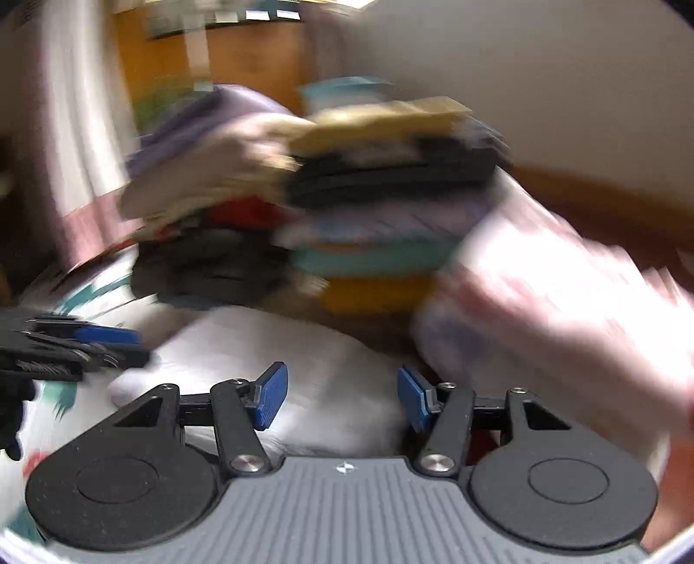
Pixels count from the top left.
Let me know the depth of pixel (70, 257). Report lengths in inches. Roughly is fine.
roughly 23 inches
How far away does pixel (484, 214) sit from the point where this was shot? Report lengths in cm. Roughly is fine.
roughly 19 centimetres
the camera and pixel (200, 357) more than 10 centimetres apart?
yes
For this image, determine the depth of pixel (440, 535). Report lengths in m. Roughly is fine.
roughly 0.04 metres
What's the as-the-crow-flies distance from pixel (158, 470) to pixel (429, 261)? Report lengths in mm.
roughly 206 millimetres
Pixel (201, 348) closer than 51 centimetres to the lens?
yes
